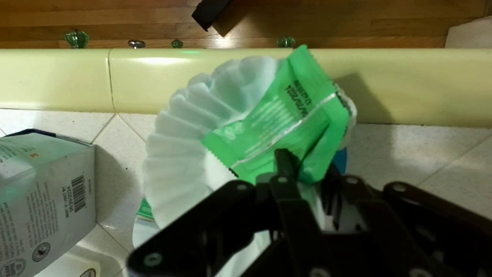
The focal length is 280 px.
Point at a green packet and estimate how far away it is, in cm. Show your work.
Location: (284, 119)
Endpoints: (260, 101), (327, 169)
Size in the image = sqrt((327 - 260)**2 + (169 - 101)**2) = 95 px
Real size ~ 5.3 cm
Depth = focal length * real size / size in the image = 280 * 5.3 / 95 = 15.6 cm
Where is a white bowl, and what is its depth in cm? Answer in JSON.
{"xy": [173, 162], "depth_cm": 19.3}
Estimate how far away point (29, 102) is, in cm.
26.3
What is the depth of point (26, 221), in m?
0.206
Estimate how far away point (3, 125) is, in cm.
28.1
